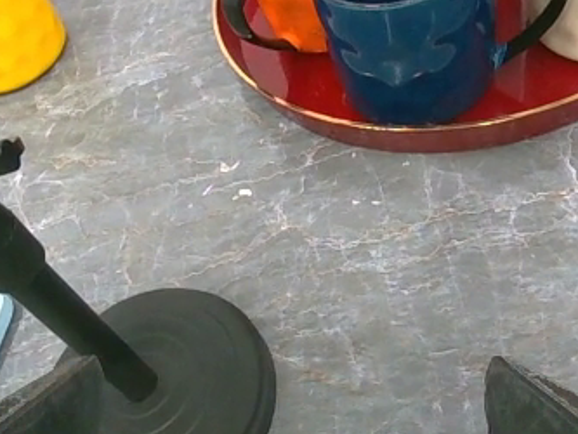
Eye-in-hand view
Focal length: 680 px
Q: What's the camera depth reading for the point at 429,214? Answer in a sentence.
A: It's roughly 33.7 centimetres from the lens.
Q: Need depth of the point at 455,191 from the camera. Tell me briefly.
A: Maybe 34.1 centimetres.
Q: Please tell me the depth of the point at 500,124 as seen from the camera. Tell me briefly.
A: Around 32.7 centimetres.
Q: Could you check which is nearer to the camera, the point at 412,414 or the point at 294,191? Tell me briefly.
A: Closer: the point at 412,414
